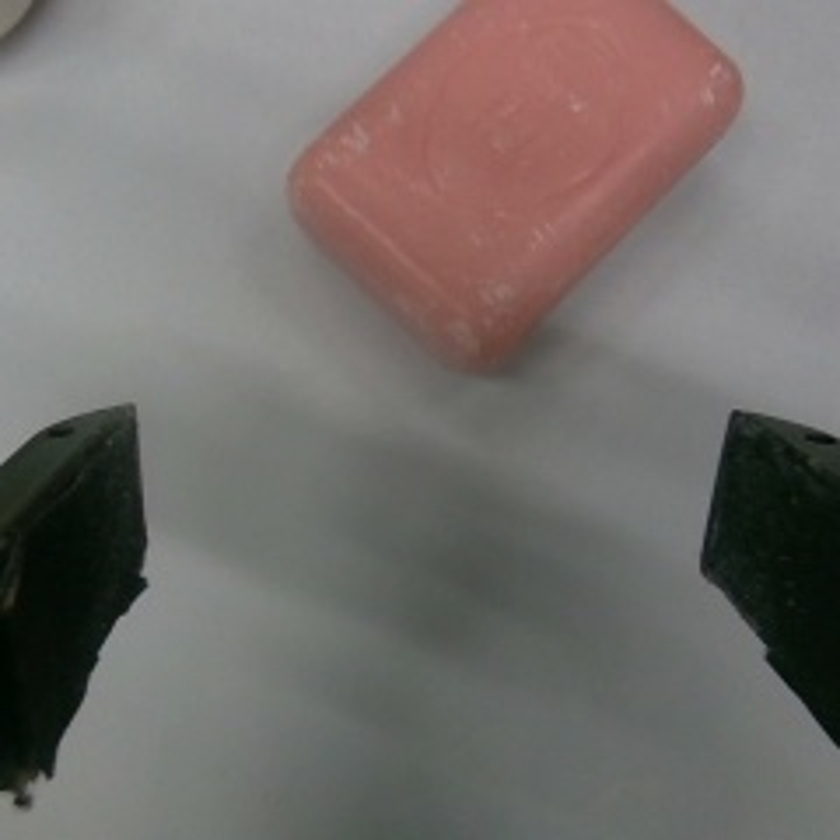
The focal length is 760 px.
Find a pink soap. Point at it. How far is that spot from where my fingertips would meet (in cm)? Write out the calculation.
Where the fingertips would meet: pixel (409, 463), depth ≈ 11.2 cm
Pink soap: pixel (516, 169), depth ≈ 13.2 cm
Ahead = object depth − fingertip depth = 13.2 − 11.2 = 2.0 cm
Right of the fingertips ≈ 2.0 cm
Down from the fingertips ≈ -5.0 cm
Distance = √(ahead² + right² + down²) = √(2.0² + 2.0² + (-5.0)²) = 5.7 cm
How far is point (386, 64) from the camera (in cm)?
16.8
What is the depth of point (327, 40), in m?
0.169
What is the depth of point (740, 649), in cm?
15.1
